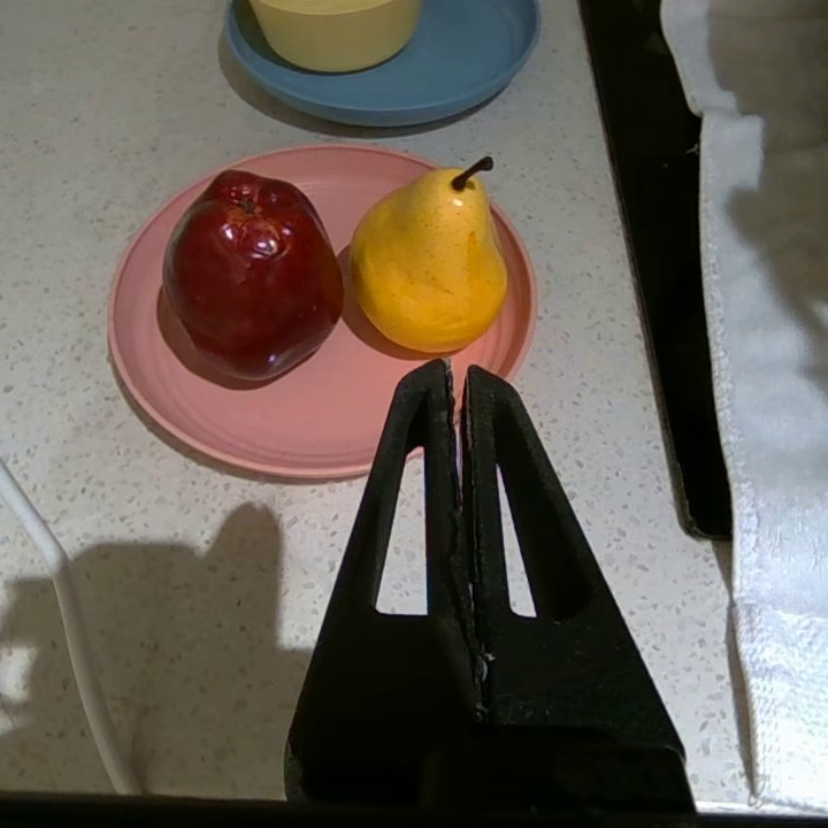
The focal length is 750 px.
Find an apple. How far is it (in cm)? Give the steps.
Pixel: (252, 277)
Edge pixels: (194, 352), (312, 204)
Size in pixels = sqrt((312 - 194)**2 + (352 - 204)**2) = 189 px
Physical size ~ 7.5 cm
Distance = focal length * physical size / size in pixels = 750 * 7.5 / 189 = 29.8 cm
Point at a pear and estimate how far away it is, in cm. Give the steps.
Pixel: (430, 263)
Edge pixels: (350, 273), (502, 252)
Size in pixels = sqrt((502 - 350)**2 + (273 - 252)**2) = 153 px
Physical size ~ 6.4 cm
Distance = focal length * physical size / size in pixels = 750 * 6.4 / 153 = 31.4 cm
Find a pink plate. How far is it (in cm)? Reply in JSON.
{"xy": [236, 426], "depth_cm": 32.3}
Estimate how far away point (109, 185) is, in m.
0.411
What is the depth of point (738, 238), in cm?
38.7
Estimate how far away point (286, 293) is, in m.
0.286
